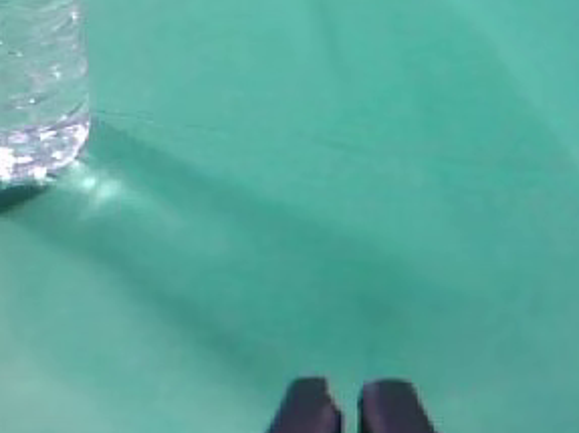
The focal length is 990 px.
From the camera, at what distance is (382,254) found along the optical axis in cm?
34.0

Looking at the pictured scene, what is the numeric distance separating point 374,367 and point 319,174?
0.311ft

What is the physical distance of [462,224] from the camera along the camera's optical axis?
1.154 feet

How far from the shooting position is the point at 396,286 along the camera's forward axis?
1.077ft

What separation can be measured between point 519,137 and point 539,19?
0.100m

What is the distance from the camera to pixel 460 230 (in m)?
0.349

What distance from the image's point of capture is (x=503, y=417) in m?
0.289

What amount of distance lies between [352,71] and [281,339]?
0.157 metres

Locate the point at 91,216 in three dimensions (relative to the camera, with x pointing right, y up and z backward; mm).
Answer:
(-69, 0, -352)

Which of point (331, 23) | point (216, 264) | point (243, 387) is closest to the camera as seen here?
point (243, 387)

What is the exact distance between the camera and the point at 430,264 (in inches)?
13.22

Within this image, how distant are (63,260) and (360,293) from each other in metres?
0.099

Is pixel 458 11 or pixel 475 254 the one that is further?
pixel 458 11

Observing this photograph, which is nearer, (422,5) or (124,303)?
(124,303)

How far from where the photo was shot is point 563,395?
0.966 feet

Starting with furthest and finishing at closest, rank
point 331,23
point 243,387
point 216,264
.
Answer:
point 331,23 > point 216,264 > point 243,387

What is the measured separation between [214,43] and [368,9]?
0.260ft

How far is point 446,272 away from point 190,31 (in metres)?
0.184

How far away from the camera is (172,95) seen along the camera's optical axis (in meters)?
0.410

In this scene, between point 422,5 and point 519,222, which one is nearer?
point 519,222

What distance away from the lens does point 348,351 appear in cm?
30.7

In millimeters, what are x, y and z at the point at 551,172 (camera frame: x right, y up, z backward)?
(101, 17, -376)

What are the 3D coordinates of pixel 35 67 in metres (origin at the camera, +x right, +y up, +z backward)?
(-0.083, 0.049, -0.329)
